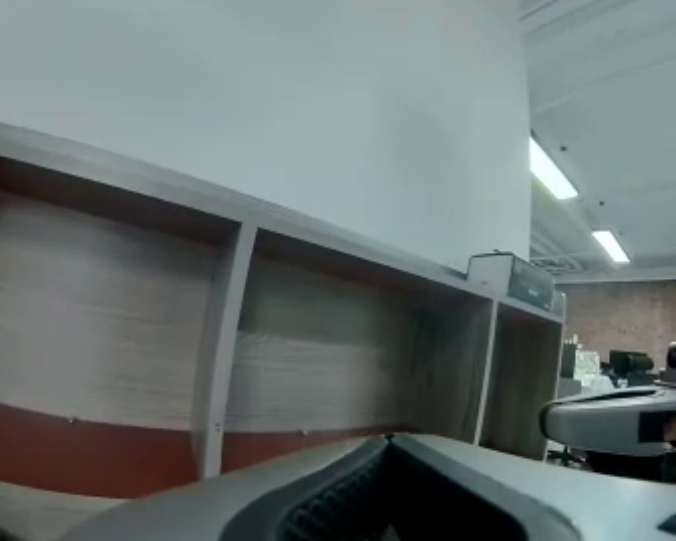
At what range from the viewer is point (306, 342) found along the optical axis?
0.376 meters

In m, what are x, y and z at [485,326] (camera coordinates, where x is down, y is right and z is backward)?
(0.073, 0.193, -0.364)

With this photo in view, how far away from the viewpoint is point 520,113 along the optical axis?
72.7 cm

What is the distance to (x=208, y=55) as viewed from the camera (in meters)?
0.348

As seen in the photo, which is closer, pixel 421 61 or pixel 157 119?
pixel 157 119

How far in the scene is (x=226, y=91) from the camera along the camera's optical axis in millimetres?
358

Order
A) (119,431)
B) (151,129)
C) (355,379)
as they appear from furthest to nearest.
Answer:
(355,379) → (151,129) → (119,431)

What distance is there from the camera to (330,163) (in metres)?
0.424

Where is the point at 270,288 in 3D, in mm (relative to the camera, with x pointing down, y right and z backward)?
(21, -81, -362)

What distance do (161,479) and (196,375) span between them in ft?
0.384

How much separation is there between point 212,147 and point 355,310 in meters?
0.276

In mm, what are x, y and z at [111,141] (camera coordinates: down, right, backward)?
(-143, -251, -291)

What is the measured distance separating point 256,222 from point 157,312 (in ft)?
0.541

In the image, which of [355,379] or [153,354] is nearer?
[153,354]

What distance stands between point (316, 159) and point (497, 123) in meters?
0.531

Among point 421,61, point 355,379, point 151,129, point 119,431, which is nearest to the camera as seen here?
point 119,431

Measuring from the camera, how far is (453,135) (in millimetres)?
565

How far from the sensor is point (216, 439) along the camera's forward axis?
0.194 metres

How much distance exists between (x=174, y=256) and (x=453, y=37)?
2.554ft

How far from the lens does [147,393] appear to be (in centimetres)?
28.7

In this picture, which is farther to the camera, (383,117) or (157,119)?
(383,117)

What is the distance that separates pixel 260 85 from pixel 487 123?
53.2cm

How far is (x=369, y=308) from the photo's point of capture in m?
0.427
